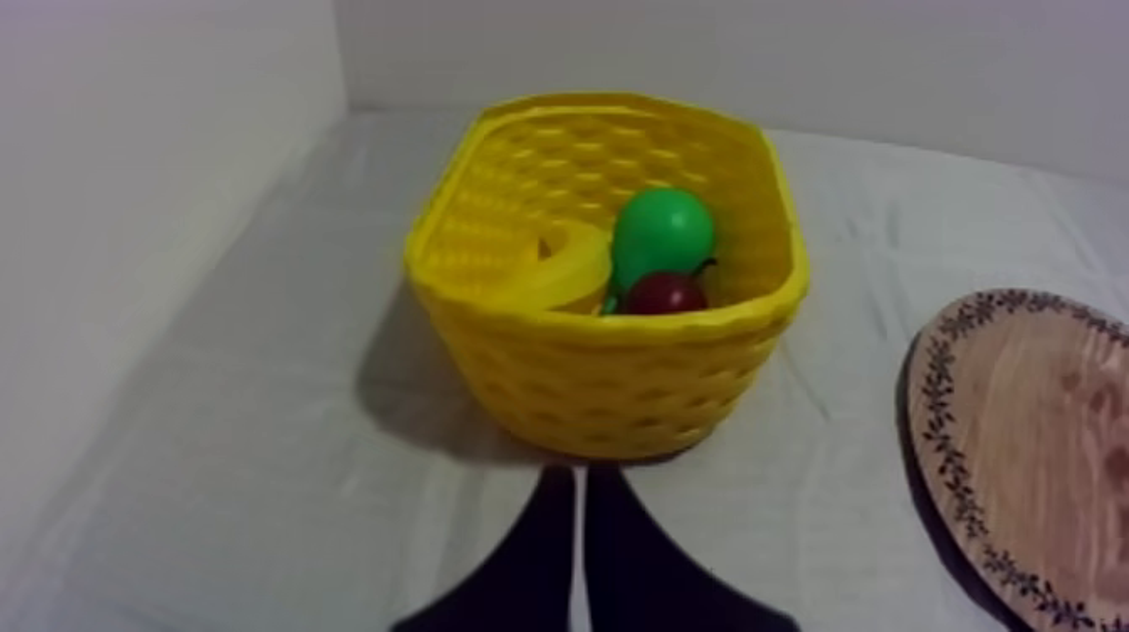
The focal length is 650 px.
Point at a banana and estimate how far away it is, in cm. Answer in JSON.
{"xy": [565, 269], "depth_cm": 39.8}
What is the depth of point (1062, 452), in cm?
30.6
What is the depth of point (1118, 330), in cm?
37.5
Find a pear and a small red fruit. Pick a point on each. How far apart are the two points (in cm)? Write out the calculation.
Pear: pixel (661, 232), depth ≈ 39.9 cm
Small red fruit: pixel (667, 294), depth ≈ 36.2 cm
Difference across the image ≈ 4.0 cm
Depth difference = 39.9 - 36.2 = 3.7 cm
Distance = sqrt(difference across the image^2 + depth difference^2) = sqrt(4.0^2 + 3.7^2) = 5.4 cm
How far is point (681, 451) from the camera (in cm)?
34.2
